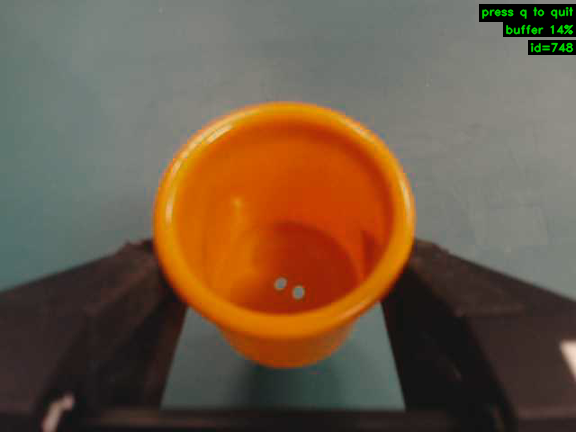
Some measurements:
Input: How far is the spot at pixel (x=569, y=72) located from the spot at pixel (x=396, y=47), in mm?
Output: 60 mm or so.
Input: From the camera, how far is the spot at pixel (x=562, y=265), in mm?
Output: That's 172 mm.
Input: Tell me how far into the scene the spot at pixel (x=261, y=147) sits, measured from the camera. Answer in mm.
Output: The depth is 133 mm.
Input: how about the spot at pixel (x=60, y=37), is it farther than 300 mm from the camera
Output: no
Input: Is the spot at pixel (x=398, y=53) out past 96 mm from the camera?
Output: yes
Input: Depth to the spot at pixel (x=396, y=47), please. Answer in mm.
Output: 205 mm or so.
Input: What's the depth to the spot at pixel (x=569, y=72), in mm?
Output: The camera is 197 mm from the spot at pixel (x=569, y=72).
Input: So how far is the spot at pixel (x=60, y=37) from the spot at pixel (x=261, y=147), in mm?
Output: Best guess: 128 mm.
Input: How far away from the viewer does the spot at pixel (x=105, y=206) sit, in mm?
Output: Close to 193 mm.
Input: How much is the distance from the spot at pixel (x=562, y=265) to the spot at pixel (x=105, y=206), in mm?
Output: About 147 mm apart.
